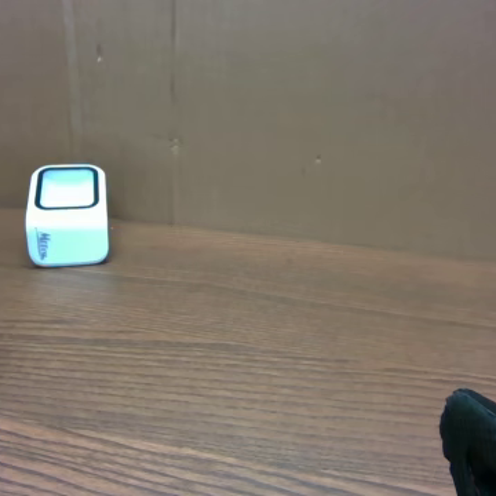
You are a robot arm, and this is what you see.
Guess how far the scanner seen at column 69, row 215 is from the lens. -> 50.8cm
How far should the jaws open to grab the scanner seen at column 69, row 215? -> 9.1cm
